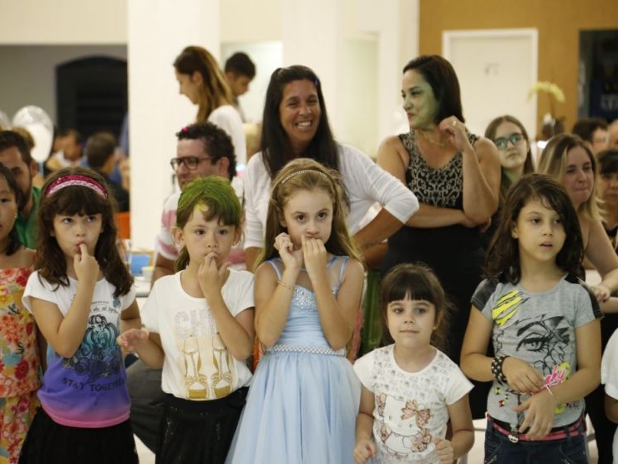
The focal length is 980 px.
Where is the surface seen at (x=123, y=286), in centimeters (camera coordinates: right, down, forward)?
(-58, 17, 308)

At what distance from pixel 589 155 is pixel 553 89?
770 cm

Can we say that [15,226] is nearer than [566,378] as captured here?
No

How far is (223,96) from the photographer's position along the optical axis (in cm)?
547

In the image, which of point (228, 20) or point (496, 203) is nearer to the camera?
point (496, 203)

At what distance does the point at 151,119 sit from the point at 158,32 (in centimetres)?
75

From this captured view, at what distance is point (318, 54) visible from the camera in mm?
9016

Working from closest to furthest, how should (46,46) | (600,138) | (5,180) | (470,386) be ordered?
(470,386) → (5,180) → (600,138) → (46,46)

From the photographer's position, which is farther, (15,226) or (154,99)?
(154,99)

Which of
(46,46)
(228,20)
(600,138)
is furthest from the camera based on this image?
(46,46)

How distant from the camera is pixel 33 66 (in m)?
16.1

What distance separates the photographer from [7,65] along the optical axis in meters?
16.0

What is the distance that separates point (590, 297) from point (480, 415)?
113 cm

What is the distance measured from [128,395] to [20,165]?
1.20m

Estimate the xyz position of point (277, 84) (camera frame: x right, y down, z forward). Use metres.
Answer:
(-0.11, -0.53, 3.53)

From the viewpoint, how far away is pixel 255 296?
2950 millimetres

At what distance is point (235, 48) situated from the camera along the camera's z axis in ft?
43.1

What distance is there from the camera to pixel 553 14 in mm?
13023

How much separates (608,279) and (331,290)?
3.91 feet

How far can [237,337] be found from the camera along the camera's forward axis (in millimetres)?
2837

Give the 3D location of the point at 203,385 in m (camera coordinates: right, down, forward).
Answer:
(-0.31, 0.45, 2.87)

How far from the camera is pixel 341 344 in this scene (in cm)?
291

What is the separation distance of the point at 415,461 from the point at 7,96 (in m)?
14.6
